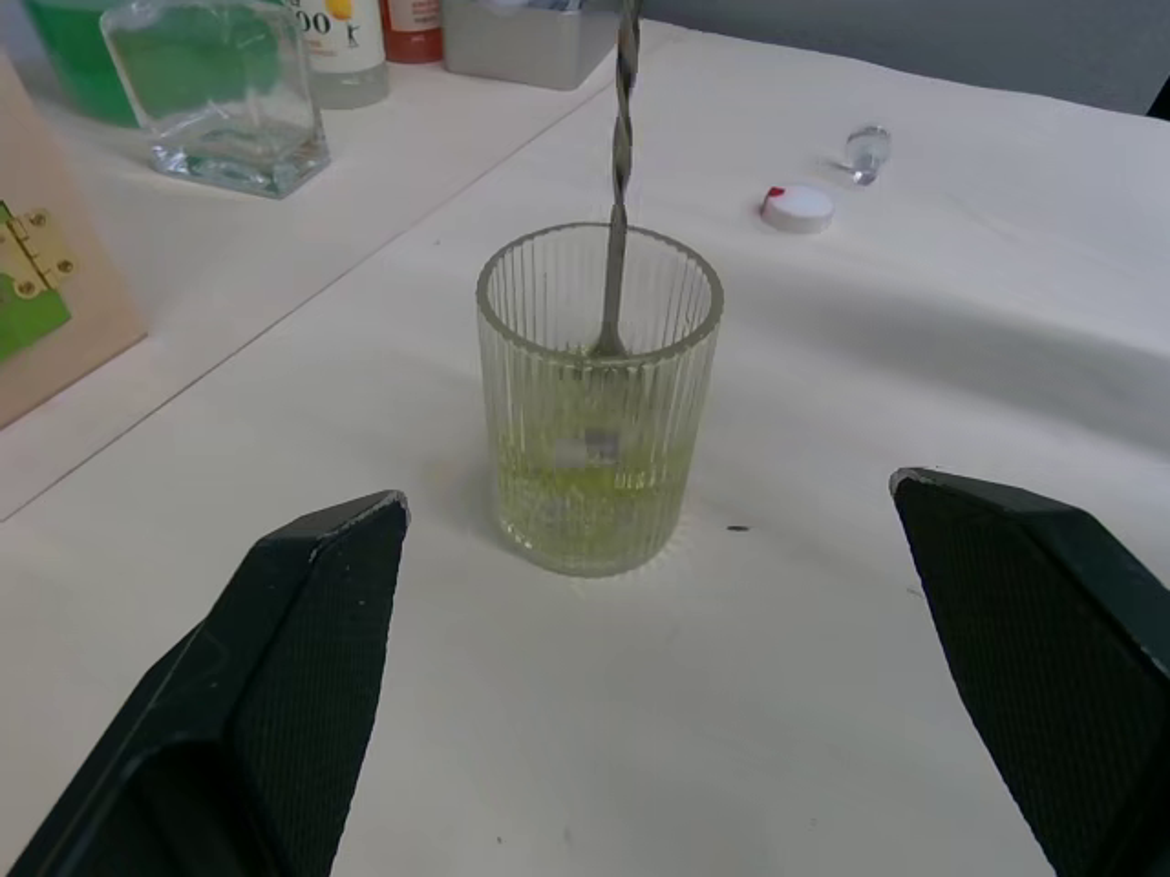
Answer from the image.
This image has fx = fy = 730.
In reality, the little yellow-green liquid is 5.9 cm wide.
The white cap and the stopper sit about 8.5 cm from each other.
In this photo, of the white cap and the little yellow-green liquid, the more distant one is the white cap.
